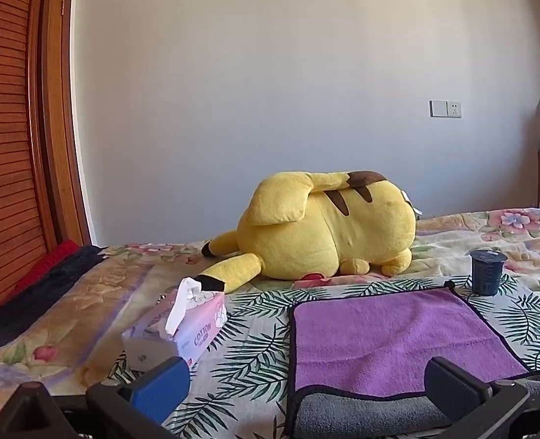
Assess if the surface at (194, 212) is at a larger distance from the camera than the surface at (162, 259).
yep
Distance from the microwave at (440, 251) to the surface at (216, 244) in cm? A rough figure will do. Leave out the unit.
no microwave in this image
Find out if the surface at (363, 142) is farther than 90cm from the camera
yep
In this photo, does the tissue box lie less than 20cm from the point the shot was taken from?
nope
Can you see a bed?
yep
